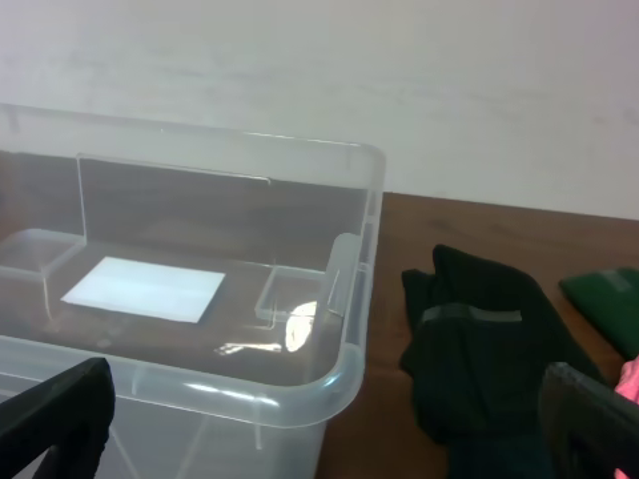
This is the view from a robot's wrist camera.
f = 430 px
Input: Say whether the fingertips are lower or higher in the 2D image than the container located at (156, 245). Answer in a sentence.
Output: In the 2D image, the fingertips appear lower than the container located at (156, 245).
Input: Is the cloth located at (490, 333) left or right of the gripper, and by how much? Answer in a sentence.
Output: The lateral move that lines the hand up with the cloth located at (490, 333) is 11.9cm to the right.
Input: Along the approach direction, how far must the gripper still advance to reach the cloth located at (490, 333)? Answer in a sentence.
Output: Along the tool axis, the cloth located at (490, 333) sits beyond the tool tip by 18.5cm.
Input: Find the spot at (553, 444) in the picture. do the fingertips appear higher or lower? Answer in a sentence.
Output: The fingertips are higher in the picture.
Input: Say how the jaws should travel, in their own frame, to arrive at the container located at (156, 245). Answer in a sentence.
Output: In the end effector's own frame, reaching the container located at (156, 245) takes a move of 17.3cm to the left, 11.8cm down and 32.2cm forward.
